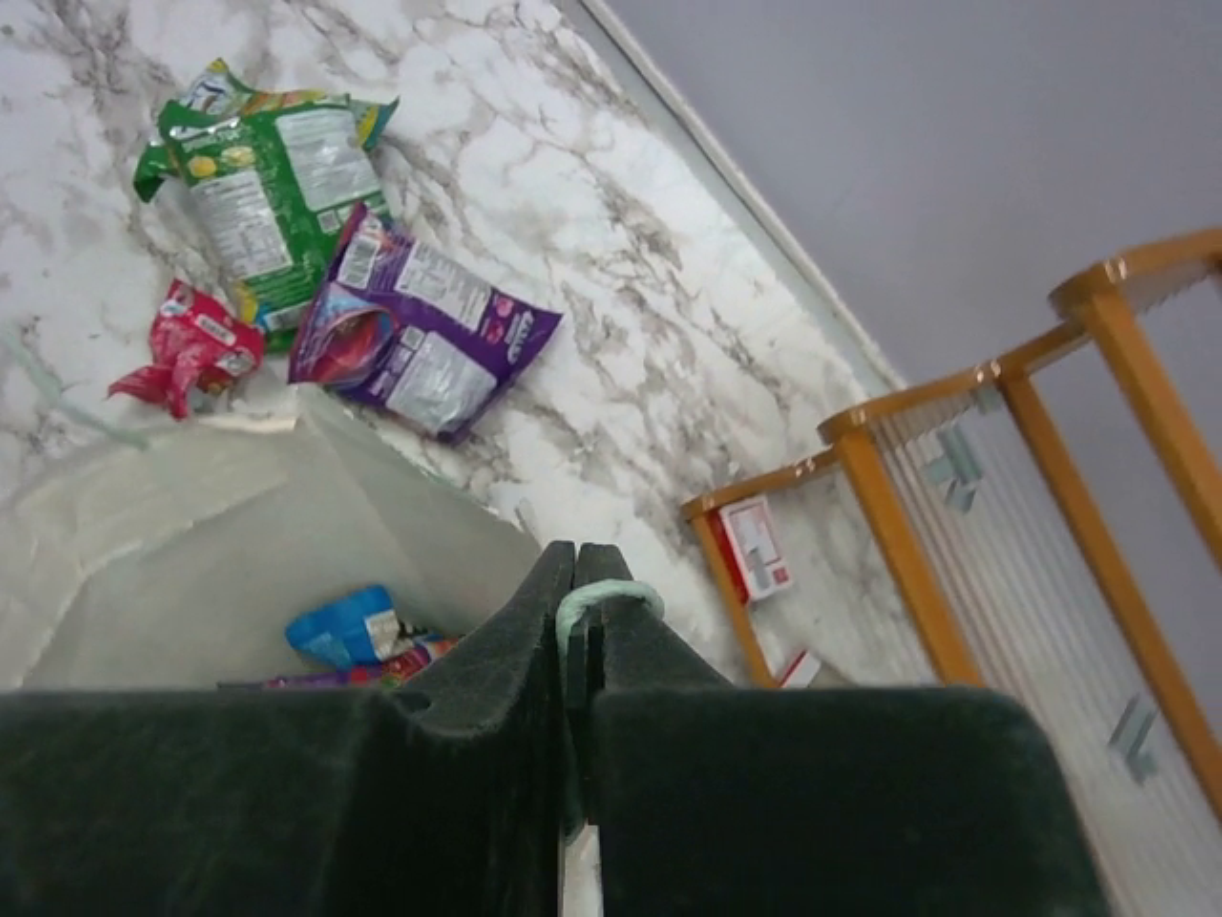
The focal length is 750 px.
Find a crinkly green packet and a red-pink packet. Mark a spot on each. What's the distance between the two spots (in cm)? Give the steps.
Crinkly green packet: pixel (273, 167), depth ≈ 46.4 cm
Red-pink packet: pixel (201, 344), depth ≈ 46.9 cm
Difference in the image plane ≈ 12.0 cm
Depth difference = 46.9 - 46.4 = 0.5 cm
Distance = √(difference in the image plane² + depth difference²) = √(12.0² + 0.5²) = 12.0 cm
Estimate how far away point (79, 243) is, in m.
0.500
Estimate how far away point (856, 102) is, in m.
0.537
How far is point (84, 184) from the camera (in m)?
0.514
